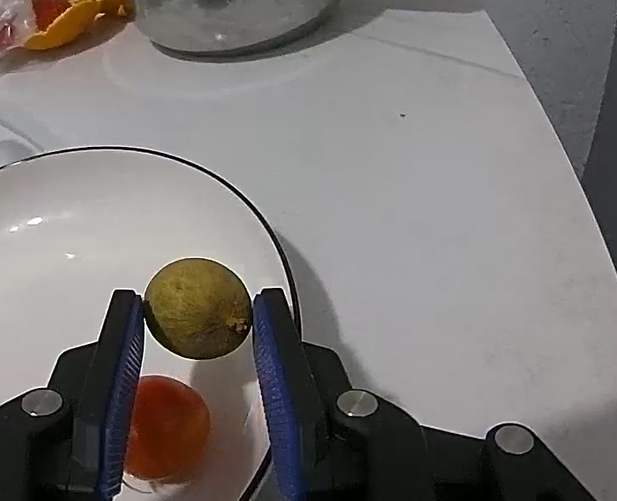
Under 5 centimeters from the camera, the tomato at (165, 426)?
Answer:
Nope
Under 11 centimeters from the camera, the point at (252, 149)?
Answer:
Nope
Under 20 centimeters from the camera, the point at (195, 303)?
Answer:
Yep
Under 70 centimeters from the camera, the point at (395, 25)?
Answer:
Yep
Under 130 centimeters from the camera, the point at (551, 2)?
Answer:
Yep
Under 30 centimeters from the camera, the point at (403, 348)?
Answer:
Yep
